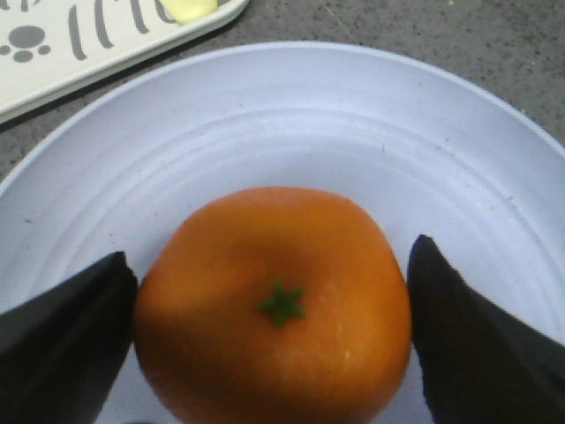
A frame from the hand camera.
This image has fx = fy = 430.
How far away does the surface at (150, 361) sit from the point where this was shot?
Measured from the camera, the surface at (150, 361) is 3.8 inches away.
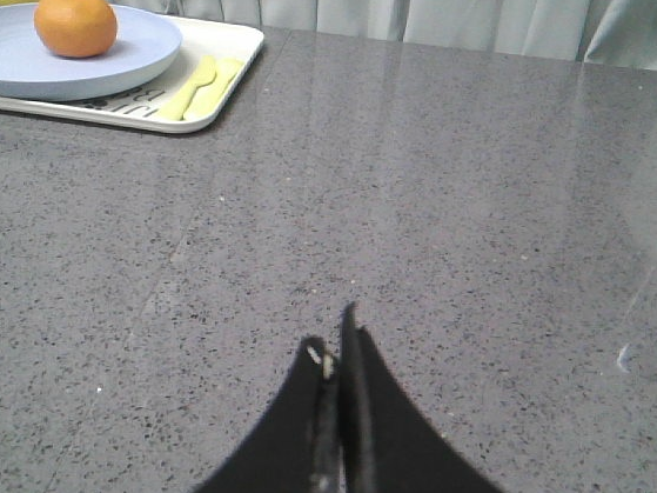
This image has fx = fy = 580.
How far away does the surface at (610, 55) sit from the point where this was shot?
Measured from the camera, the surface at (610, 55) is 28.4 inches away.
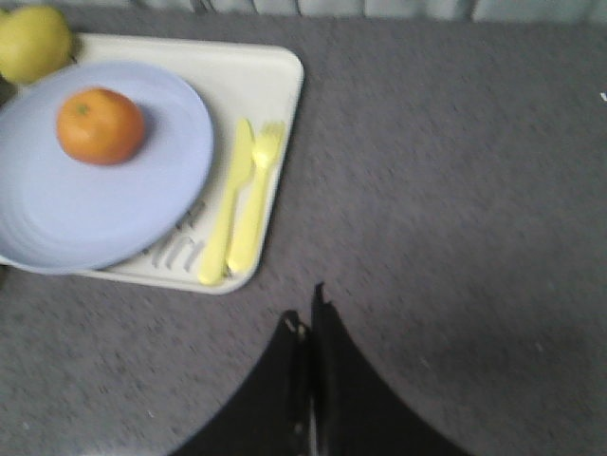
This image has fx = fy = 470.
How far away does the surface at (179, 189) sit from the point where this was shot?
Measured from the camera, the surface at (179, 189) is 16.9 inches away.
